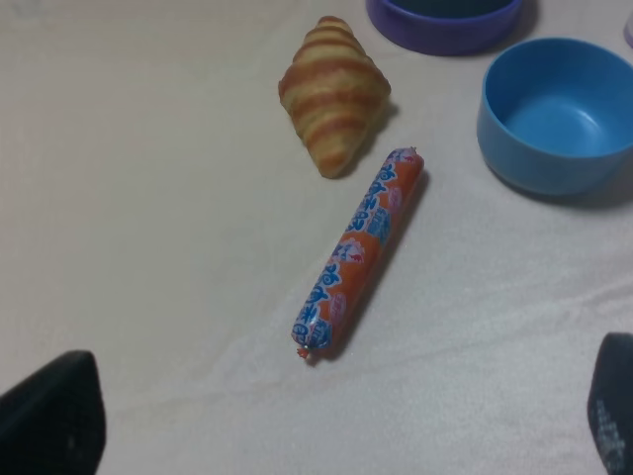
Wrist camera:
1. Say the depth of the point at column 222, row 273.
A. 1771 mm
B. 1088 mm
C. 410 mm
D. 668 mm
C.
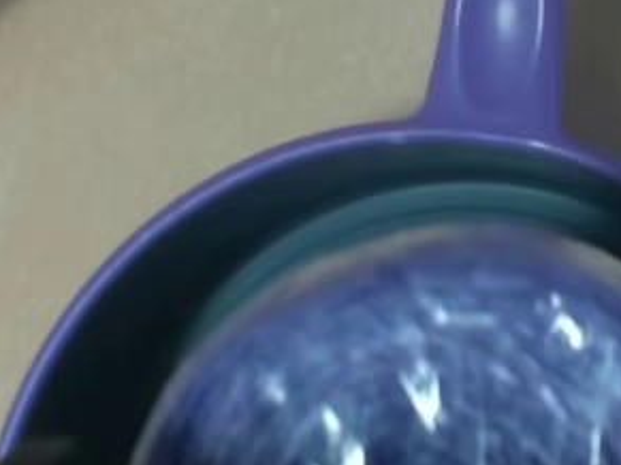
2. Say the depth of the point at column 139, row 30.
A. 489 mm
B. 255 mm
B.
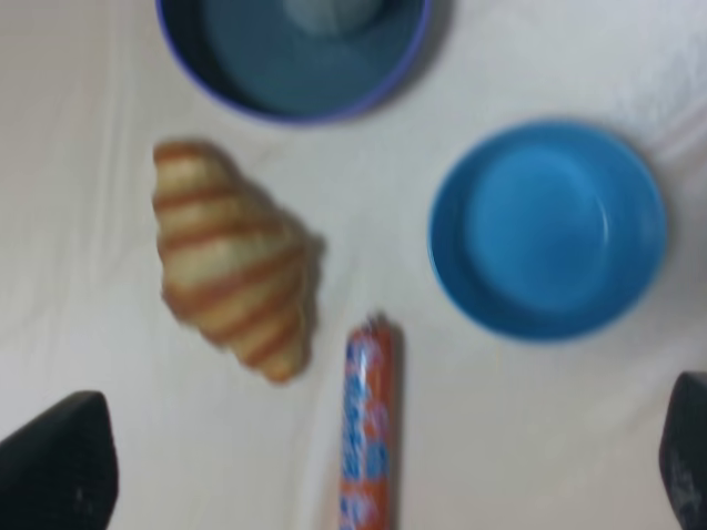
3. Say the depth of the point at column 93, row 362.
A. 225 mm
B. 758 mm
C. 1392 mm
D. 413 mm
D.
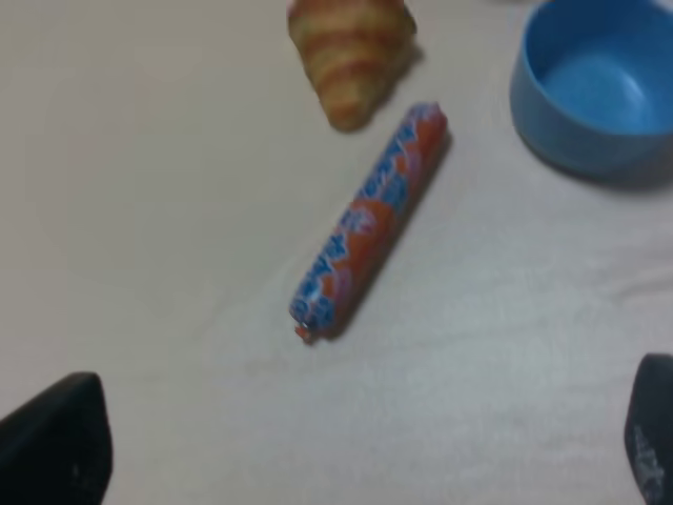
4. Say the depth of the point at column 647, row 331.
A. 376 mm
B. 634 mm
A.
